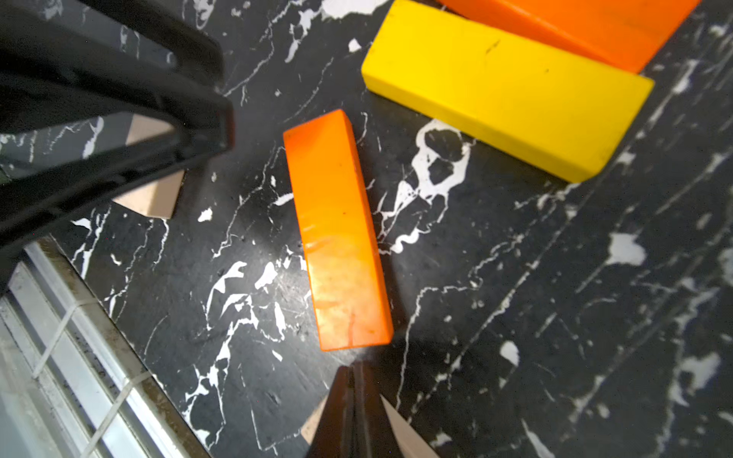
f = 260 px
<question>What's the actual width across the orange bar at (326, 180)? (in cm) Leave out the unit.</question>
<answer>2.9</answer>
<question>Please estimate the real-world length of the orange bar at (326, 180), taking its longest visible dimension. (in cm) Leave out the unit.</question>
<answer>8.6</answer>
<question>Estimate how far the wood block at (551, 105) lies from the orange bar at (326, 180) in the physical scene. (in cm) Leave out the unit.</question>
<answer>8.1</answer>
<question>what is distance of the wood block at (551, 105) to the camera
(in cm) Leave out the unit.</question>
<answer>8.5</answer>
